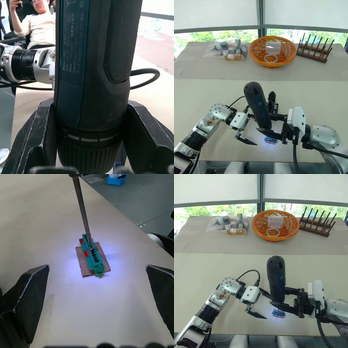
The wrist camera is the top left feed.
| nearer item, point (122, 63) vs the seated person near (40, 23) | point (122, 63) |
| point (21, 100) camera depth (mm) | 325 |
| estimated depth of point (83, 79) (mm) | 63 |
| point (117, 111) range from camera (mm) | 72 |
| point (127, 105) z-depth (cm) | 8.2 |
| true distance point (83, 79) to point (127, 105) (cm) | 3.3 |
